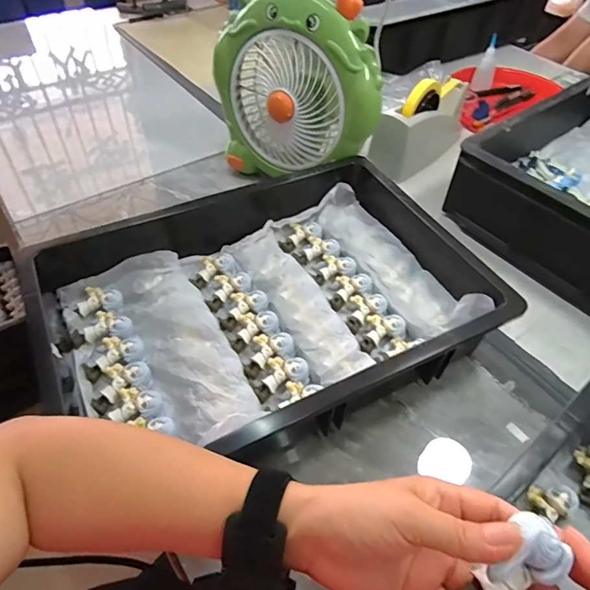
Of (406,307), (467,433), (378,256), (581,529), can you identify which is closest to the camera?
(581,529)

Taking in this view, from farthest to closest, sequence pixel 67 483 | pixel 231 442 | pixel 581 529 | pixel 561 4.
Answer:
pixel 561 4, pixel 581 529, pixel 231 442, pixel 67 483

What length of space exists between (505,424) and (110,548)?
15.03 inches

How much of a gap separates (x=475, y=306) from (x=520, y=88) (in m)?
0.682

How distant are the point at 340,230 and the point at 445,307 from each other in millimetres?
173

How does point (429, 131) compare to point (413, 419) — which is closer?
point (413, 419)

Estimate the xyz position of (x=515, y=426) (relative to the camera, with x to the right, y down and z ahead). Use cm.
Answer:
(22.8, 13.6, 46.0)

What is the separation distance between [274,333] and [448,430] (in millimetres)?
207

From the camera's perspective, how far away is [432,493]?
0.260 metres

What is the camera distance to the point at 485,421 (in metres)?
0.464

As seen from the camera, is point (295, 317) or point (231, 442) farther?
point (295, 317)

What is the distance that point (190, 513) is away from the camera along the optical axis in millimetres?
304

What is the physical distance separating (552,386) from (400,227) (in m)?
0.281

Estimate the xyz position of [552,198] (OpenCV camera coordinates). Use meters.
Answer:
(0.309, -0.116, 0.534)

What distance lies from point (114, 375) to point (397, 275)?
343 millimetres

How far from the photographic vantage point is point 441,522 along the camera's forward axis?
0.231m

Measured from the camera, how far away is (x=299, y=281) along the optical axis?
540 millimetres

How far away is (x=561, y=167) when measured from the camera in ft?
2.211

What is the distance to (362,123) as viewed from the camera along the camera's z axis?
22.39 inches

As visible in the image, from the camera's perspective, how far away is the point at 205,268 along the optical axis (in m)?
0.554

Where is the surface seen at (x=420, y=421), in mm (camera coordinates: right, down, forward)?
(129, 131, 459)

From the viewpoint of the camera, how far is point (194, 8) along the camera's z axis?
1311mm

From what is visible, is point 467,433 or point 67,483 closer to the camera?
point 67,483
